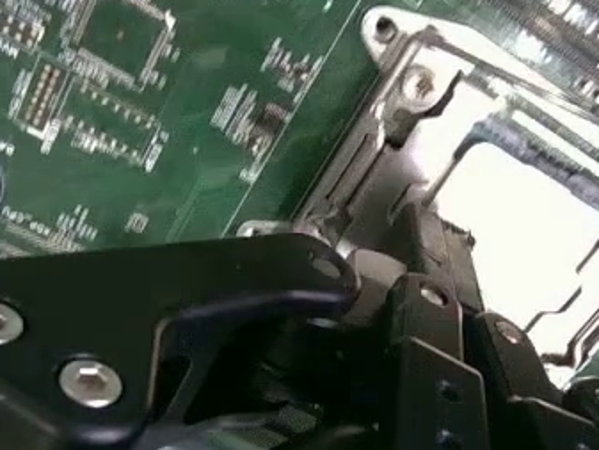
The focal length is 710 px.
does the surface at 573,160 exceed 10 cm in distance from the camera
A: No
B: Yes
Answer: B
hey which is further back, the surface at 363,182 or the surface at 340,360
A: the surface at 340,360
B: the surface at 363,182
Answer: B
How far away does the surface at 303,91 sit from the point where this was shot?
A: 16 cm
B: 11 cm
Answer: A
